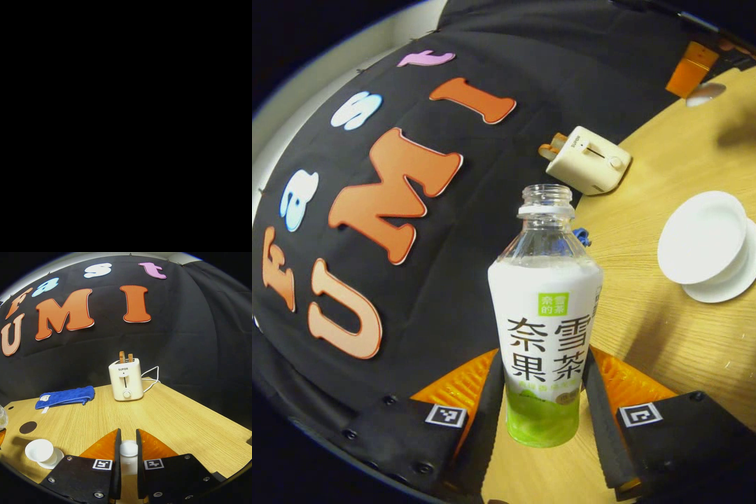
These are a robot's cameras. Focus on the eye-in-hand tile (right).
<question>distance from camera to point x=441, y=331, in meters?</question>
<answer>0.60 m</answer>
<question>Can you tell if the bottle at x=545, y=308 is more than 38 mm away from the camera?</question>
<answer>Yes</answer>
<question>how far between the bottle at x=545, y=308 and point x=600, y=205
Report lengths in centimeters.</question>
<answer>55 cm</answer>
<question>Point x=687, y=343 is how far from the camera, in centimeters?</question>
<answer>13 cm</answer>
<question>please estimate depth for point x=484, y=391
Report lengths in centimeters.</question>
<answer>9 cm</answer>
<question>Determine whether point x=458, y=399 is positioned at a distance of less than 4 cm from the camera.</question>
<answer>No</answer>
